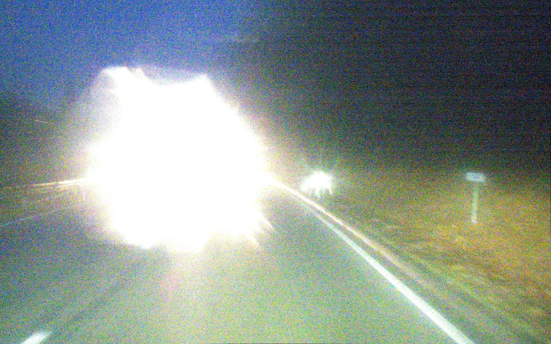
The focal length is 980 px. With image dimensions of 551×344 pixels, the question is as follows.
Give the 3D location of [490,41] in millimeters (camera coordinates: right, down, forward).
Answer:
(6133, -3581, 27839)

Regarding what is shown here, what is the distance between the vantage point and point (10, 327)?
27.9ft

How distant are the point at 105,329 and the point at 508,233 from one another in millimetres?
8247

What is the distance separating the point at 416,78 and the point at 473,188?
2218 cm

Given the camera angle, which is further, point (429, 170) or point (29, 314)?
point (429, 170)

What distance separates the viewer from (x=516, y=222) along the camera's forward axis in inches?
590

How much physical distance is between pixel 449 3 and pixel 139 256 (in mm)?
17445

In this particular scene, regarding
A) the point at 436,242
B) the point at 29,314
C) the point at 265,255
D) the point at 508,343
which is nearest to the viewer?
the point at 508,343

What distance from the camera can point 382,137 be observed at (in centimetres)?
4994

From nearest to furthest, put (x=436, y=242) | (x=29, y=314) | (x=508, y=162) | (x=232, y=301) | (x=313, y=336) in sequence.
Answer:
(x=313, y=336)
(x=29, y=314)
(x=232, y=301)
(x=436, y=242)
(x=508, y=162)

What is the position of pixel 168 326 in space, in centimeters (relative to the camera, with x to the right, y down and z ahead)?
(-92, 137, 858)

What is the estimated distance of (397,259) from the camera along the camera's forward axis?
47.9 feet

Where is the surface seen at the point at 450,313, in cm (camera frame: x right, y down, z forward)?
(170, 139, 944)

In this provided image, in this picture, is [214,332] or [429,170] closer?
[214,332]

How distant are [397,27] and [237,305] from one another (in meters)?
32.7

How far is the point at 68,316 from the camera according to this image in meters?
9.16

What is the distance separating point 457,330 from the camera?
28.4ft

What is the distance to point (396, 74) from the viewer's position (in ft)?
153

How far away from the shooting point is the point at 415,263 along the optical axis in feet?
43.6

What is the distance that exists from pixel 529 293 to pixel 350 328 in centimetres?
250

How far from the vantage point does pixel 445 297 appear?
34.8 ft

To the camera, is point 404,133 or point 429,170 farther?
point 404,133

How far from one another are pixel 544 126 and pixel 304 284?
1385 centimetres
